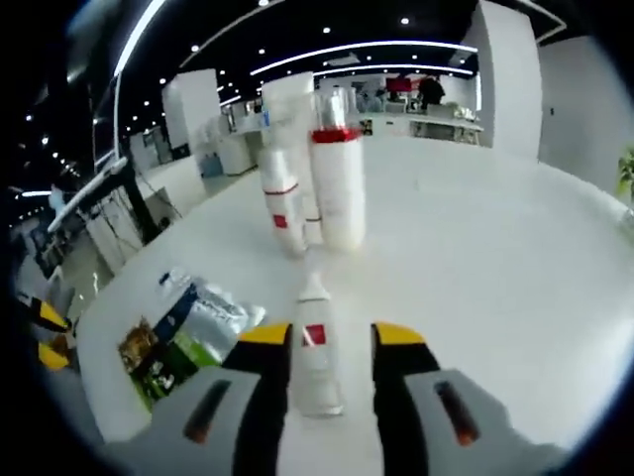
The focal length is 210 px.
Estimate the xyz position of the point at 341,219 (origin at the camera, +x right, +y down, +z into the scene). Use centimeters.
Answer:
(1.1, -1.2, 19.7)

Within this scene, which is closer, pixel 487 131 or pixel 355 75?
pixel 487 131

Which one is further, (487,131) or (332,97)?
(487,131)

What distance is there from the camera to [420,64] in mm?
3450

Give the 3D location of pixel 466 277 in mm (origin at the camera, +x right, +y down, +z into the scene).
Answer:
(134, 44, 168)

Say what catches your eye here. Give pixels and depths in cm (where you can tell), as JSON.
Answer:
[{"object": "white table", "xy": [495, 297], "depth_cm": 14.0}, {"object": "red collar", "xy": [337, 135], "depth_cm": 15.5}, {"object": "shorter red-labelled bottle", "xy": [280, 203], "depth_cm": 18.1}, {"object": "tall white tube", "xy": [287, 109], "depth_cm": 16.5}, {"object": "red label", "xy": [315, 334]}]

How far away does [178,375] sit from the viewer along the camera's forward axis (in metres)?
0.11

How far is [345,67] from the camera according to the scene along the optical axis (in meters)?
4.05

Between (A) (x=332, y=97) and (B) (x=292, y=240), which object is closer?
(A) (x=332, y=97)

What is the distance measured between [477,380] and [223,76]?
6.11 meters

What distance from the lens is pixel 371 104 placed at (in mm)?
3444

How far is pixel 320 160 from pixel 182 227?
33.0 centimetres

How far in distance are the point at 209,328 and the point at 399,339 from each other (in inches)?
6.33

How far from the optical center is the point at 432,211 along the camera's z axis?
0.27 m

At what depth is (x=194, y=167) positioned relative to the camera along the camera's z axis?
5.019 feet

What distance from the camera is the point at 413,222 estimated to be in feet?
0.84

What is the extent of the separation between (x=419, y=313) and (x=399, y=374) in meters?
0.10

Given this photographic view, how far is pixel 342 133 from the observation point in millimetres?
153
